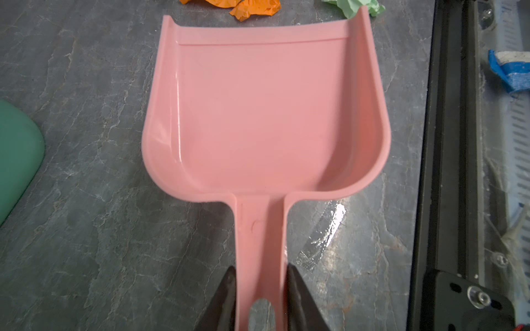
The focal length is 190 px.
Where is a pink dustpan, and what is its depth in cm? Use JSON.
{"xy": [267, 128], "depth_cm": 13.1}
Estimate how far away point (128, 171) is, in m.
0.189
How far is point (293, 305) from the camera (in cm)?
7.1
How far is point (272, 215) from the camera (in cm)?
9.5
